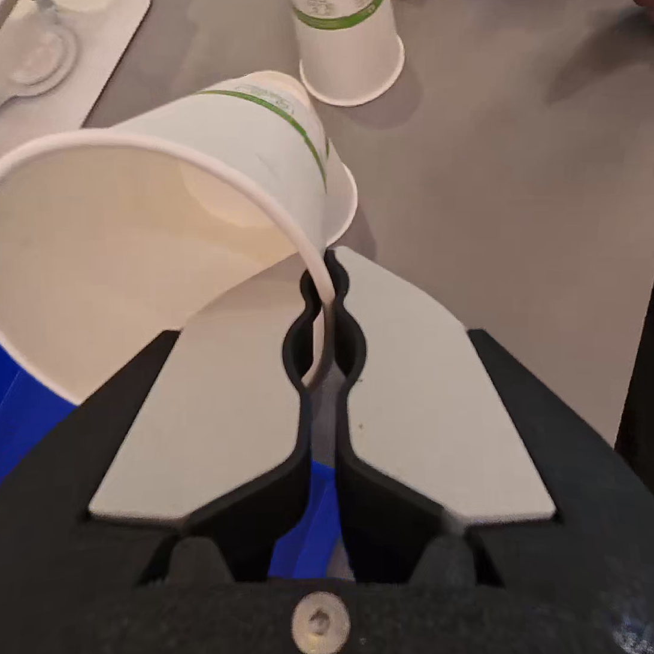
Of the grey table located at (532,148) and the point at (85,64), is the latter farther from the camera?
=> Yes
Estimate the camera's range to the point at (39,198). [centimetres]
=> 11.8
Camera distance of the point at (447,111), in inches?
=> 14.5
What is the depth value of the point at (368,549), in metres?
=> 0.308
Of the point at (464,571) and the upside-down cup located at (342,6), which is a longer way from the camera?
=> upside-down cup located at (342,6)
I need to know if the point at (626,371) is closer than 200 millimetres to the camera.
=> No
